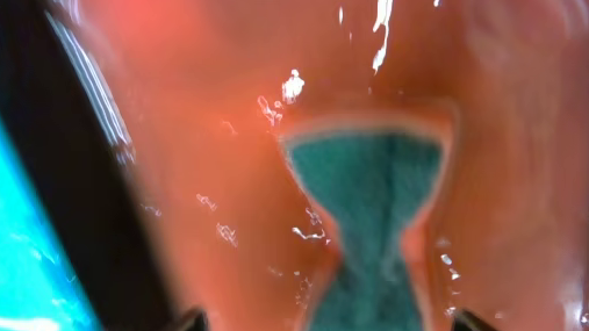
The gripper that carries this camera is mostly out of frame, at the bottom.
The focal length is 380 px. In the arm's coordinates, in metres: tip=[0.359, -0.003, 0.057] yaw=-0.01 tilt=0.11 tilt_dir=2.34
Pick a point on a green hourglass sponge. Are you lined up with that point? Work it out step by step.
Green hourglass sponge: pixel (366, 263)
Going straight down, the gripper lands at: (336, 258)
Error right in the picture ≈ 0.010 m
Error up in the picture ≈ 0.000 m
Picture right, in the arm's axes = (cos(yaw), sin(yaw)) = (cos(-0.01), sin(-0.01)) = (1.000, -0.010)
Picture up, in the arm's axes = (-sin(yaw), cos(yaw)) = (0.010, 1.000)
Move = error right × picture right + error up × picture up = 0.010 × (1.000, -0.010) + 0.000 × (0.010, 1.000) = (0.010, 0.000) m
Target = tip + move = (0.359, -0.003) + (0.010, 0.000) = (0.369, -0.003) m
Length of the move = √(0.010² + 0.000²) = 0.010 m
Lined up (within 0.02 m)? 0.010 < 0.02, so yes
